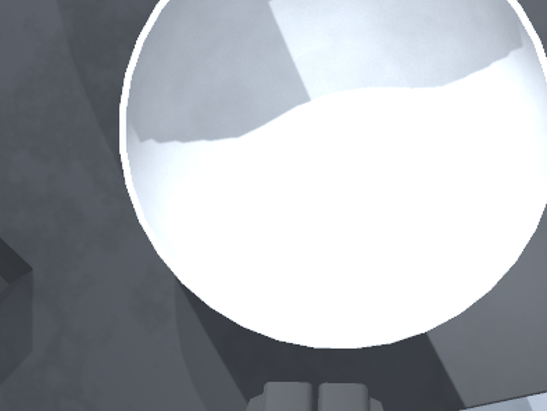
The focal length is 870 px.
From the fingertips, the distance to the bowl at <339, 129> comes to 34.8 cm.
